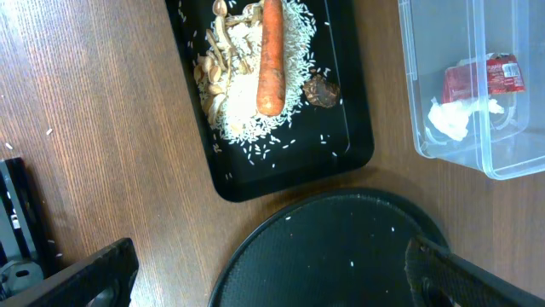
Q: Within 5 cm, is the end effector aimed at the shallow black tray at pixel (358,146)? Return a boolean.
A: false
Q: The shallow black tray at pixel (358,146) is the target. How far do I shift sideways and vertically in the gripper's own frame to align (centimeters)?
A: right: 10.5 / down: 7.0
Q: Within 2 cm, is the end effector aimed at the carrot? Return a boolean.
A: false
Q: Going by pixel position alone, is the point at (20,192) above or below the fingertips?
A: above
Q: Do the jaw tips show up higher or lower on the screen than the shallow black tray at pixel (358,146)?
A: lower
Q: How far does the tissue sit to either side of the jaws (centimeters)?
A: right: 21.6
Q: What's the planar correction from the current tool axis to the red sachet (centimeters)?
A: right: 29.9 / up: 0.6
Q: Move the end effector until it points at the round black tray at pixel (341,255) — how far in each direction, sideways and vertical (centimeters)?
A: right: 9.3 / down: 21.4
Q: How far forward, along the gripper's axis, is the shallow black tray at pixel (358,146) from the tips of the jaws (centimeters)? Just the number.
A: 24.4
